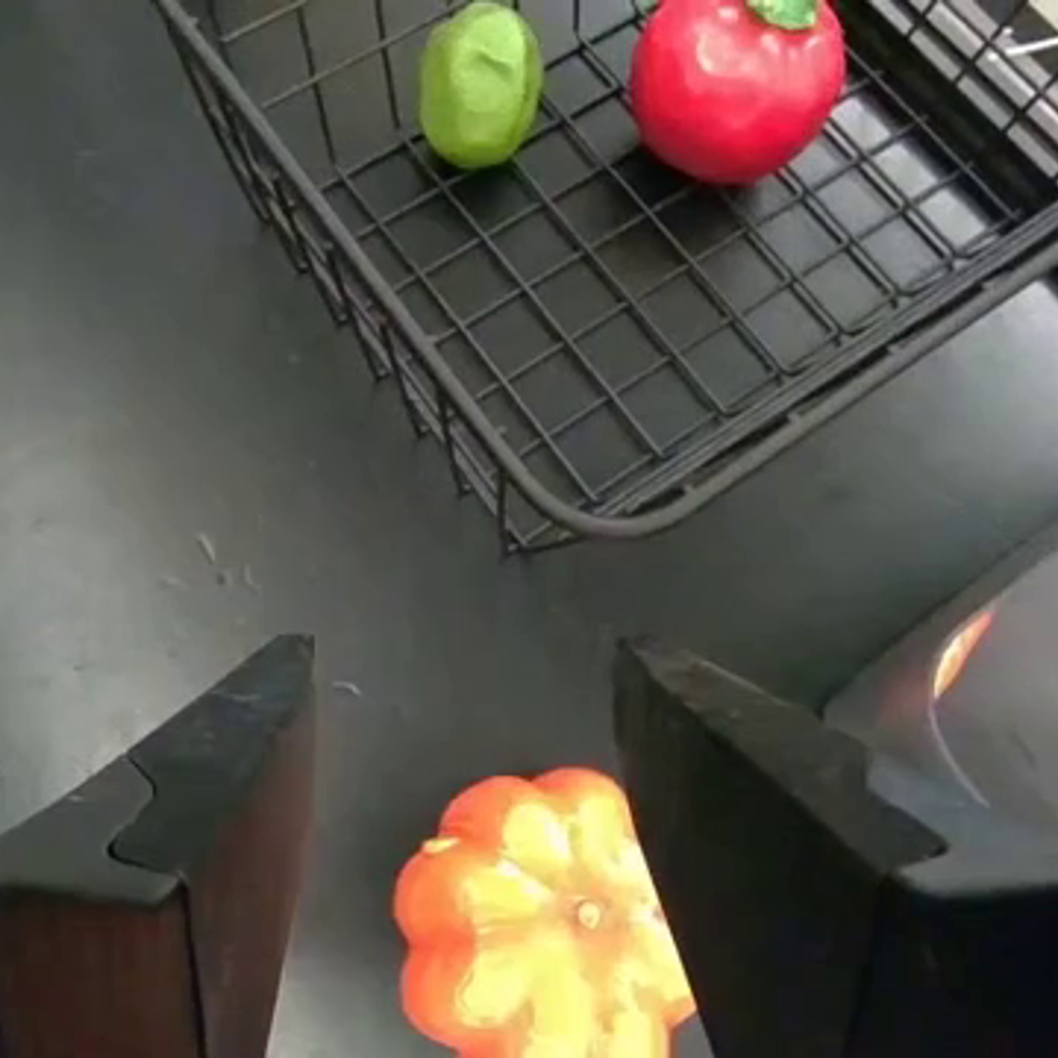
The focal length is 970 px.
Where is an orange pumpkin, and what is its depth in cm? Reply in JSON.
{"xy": [542, 974], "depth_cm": 22.1}
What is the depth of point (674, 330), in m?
0.345
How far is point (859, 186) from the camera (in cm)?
36.2
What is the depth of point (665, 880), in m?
0.094
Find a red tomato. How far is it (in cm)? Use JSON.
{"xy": [739, 63], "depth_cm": 30.4}
